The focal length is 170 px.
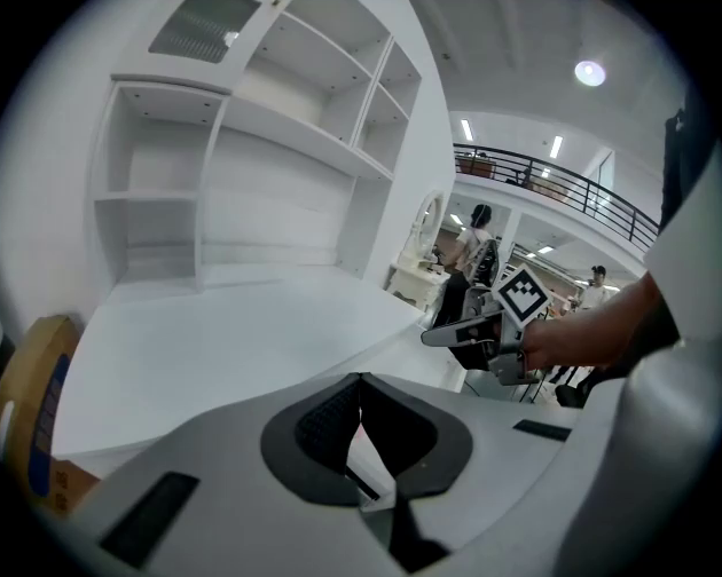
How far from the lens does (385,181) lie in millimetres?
755

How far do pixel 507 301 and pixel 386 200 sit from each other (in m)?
0.730

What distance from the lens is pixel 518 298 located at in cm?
17.7

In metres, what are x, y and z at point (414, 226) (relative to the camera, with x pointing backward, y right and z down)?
(-1.611, 0.523, -0.613)

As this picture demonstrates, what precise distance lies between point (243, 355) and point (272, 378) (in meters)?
0.074

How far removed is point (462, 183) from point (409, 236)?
330.6 centimetres

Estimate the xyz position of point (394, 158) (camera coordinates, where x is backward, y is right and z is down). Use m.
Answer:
(-0.698, 0.161, -0.612)

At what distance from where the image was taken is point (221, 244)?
542mm

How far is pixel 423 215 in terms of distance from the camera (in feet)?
5.171

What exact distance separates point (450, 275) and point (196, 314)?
78.61 inches

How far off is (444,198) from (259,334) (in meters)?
2.183

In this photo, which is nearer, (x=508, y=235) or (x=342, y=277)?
(x=342, y=277)

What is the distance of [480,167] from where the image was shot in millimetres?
3253

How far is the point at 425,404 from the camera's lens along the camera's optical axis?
0.204 feet

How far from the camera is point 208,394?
6.86 inches

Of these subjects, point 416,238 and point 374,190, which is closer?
point 374,190

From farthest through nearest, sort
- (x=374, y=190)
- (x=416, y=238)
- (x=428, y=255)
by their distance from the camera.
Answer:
(x=428, y=255) > (x=416, y=238) > (x=374, y=190)

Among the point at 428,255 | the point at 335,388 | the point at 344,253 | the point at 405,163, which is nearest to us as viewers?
the point at 335,388

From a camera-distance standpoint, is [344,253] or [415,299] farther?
[415,299]

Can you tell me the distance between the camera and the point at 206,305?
0.341 m

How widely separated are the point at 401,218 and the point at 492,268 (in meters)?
0.916

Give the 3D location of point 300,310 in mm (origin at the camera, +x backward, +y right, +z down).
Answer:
(-461, -166, 62)

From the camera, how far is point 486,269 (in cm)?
135.1
